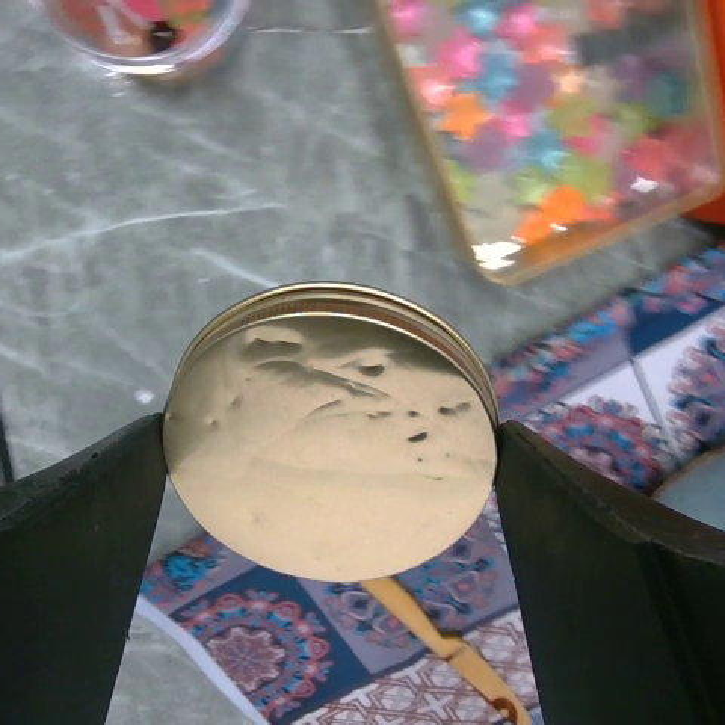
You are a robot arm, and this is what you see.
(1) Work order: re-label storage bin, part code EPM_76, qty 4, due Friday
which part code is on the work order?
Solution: EPM_76
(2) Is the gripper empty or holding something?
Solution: holding something
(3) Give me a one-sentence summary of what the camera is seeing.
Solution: Two dark gripper fingers hold a round gold lid above a grey marbled surface, with a container of colourful star-shaped pieces and a patterned cloth or sheet nearby.
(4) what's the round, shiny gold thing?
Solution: a metal lid
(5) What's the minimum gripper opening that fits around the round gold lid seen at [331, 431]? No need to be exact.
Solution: roughly 77 millimetres
